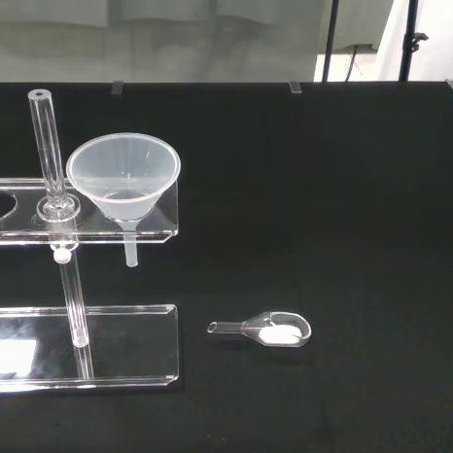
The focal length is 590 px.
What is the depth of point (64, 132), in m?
0.925
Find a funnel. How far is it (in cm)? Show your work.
Location: (122, 176)
Endpoints: (100, 210), (178, 157)
Size in the image = √((178 - 100)² + (210 - 157)²) = 94 px
Physical size ≈ 7.4 cm
Depth = focal length × physical size / size in the image = 590 × 7.4 / 94 = 46.4 cm
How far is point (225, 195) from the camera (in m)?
0.809
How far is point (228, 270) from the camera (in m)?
0.697
